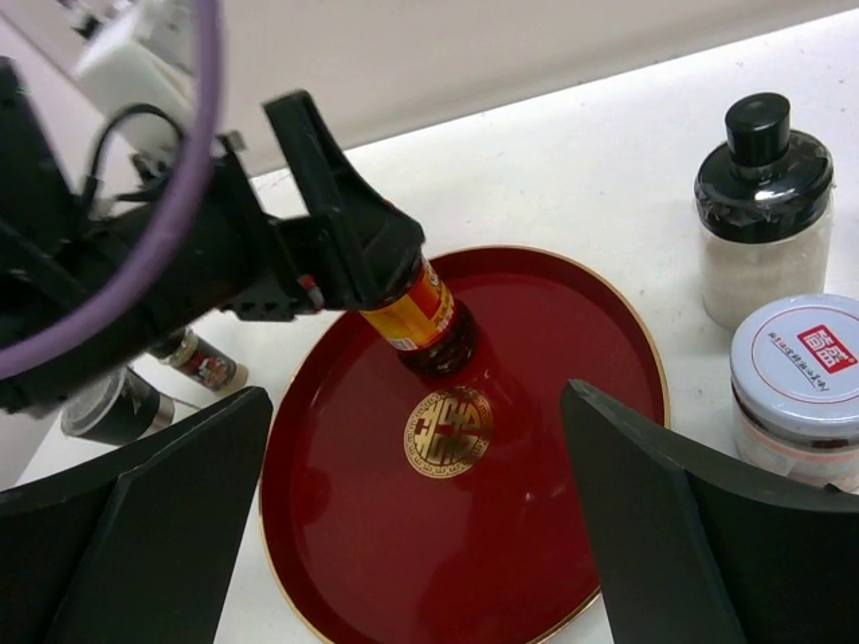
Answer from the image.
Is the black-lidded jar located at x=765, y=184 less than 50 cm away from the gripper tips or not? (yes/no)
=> yes
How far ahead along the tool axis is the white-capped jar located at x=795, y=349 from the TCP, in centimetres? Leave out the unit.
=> 4.9
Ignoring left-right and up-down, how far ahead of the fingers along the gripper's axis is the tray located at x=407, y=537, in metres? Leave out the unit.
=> 0.036
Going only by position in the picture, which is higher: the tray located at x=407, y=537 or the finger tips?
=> the finger tips
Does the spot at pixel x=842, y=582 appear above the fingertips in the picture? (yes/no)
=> no
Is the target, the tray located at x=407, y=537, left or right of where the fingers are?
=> left
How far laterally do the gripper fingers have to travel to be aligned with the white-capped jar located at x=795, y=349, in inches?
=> right: 6.1
